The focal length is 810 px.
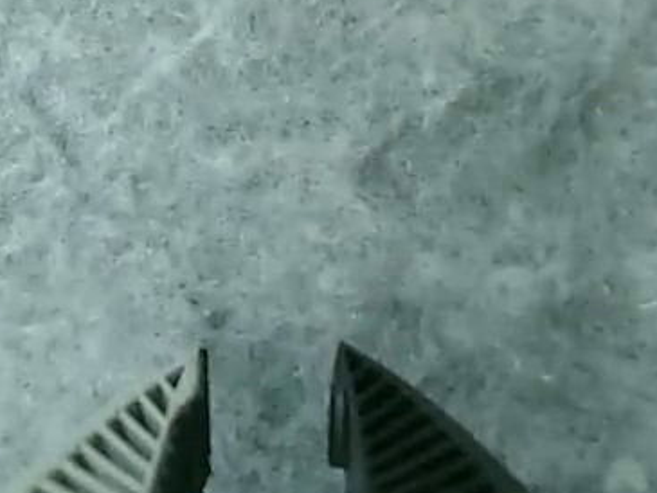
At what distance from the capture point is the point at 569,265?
14.8 cm

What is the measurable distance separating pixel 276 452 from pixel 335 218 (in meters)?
0.044

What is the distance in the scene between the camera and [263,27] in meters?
0.164

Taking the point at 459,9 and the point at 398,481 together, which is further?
the point at 459,9

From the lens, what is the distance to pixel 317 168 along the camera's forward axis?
15.6 centimetres

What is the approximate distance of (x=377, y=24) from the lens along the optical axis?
0.533 feet

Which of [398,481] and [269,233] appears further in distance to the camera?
[269,233]

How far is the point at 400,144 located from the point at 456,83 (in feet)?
0.054

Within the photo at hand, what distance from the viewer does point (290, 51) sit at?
163mm

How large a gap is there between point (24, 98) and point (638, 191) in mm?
120

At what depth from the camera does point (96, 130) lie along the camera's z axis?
0.526 feet

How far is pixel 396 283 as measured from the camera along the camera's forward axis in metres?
0.148

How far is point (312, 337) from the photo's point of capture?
0.147 meters

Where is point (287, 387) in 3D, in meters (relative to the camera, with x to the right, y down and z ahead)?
(-0.007, 0.025, 0.145)

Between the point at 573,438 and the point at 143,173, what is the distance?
93 millimetres

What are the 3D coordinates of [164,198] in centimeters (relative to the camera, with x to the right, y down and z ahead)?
(-3.2, -0.9, 15.6)

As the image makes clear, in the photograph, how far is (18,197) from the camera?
0.158m

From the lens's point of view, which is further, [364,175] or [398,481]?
[364,175]

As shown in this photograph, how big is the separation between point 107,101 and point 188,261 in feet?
0.123

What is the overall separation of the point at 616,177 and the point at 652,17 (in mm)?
34

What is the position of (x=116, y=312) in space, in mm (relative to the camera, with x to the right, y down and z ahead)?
(-40, 12, 151)
